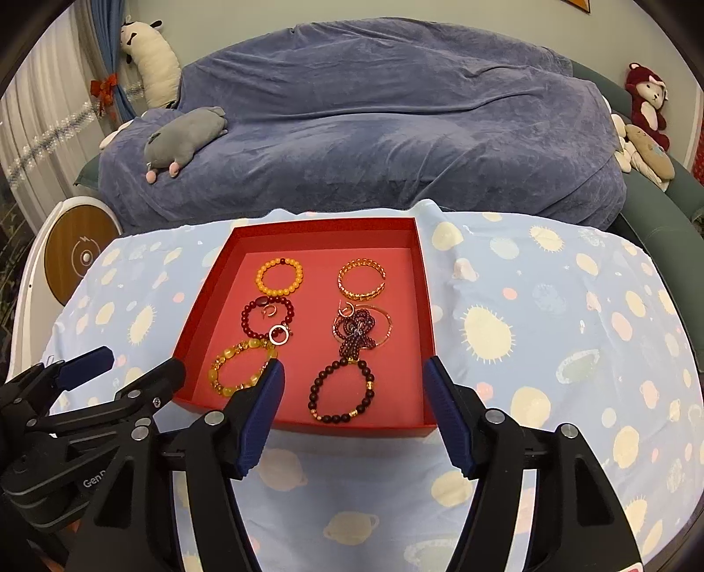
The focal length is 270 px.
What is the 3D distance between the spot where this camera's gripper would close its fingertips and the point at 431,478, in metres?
0.14

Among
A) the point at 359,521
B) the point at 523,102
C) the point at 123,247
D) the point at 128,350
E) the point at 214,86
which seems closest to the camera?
the point at 359,521

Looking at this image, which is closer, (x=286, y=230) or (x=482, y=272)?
(x=482, y=272)

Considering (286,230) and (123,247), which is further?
(123,247)

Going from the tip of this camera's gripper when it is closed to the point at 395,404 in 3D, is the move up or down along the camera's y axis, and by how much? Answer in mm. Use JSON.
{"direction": "down", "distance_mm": 59}

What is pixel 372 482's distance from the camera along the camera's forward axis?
18.4cm

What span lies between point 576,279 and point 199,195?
106.4cm

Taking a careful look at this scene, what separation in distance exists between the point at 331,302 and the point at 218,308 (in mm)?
139

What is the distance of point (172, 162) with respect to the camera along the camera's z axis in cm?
78.4

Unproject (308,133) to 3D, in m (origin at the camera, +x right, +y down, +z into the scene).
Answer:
(-0.156, -0.559, 0.814)

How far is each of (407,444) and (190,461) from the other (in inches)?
7.48

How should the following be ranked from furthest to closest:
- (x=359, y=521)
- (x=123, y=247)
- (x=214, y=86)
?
(x=214, y=86) > (x=123, y=247) > (x=359, y=521)

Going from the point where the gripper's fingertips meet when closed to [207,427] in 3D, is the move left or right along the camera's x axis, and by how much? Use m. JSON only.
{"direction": "left", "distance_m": 0.047}

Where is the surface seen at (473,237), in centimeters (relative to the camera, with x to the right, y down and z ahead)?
(17.0, -8.3, 35.6)

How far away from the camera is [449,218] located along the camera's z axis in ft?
1.25

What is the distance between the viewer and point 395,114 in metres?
0.90

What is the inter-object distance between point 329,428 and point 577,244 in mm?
460

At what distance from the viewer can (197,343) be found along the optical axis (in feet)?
0.84

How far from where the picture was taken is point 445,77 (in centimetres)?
81.4

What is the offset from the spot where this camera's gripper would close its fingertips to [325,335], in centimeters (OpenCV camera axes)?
(-3.0, 0.4, 14.9)

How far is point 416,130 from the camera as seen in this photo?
760 mm

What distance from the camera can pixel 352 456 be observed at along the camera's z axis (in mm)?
200

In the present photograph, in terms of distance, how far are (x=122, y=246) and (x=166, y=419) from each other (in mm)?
471

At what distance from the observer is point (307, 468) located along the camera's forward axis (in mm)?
194

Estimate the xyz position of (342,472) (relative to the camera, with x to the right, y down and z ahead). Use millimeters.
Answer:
(-9, 145, 191)

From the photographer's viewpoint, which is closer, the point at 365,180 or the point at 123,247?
the point at 123,247

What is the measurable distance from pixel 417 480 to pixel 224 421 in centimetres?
18.1
